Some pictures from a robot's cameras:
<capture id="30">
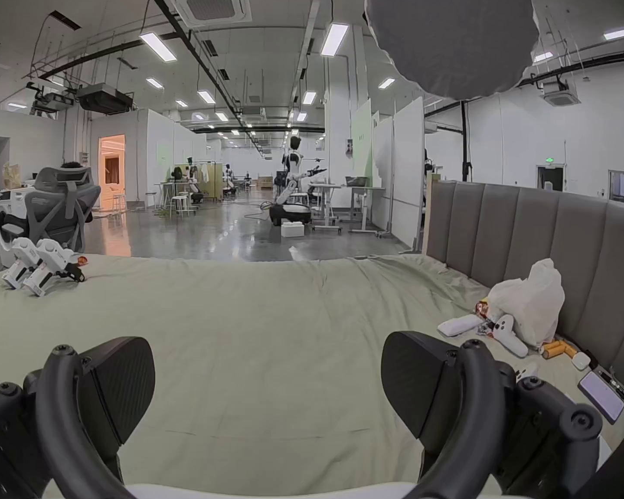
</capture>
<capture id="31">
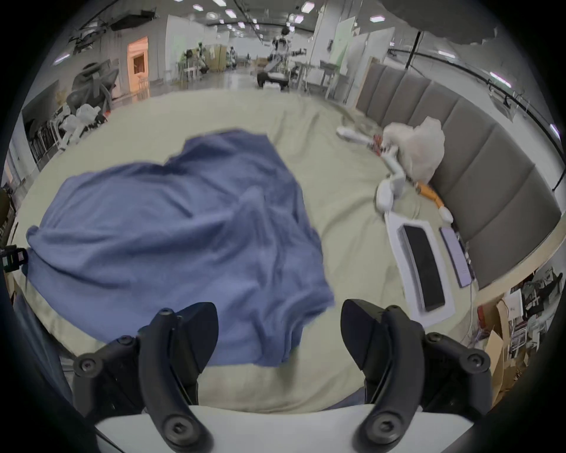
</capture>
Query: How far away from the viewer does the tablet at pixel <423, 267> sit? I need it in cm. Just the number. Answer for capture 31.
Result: 21
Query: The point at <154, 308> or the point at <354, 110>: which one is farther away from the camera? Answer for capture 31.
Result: point at <354, 110>
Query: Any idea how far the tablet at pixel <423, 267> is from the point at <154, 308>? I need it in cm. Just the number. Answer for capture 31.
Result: 39
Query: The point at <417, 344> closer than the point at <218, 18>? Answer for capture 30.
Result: yes
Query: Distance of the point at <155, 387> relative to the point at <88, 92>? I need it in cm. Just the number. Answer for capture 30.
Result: 735
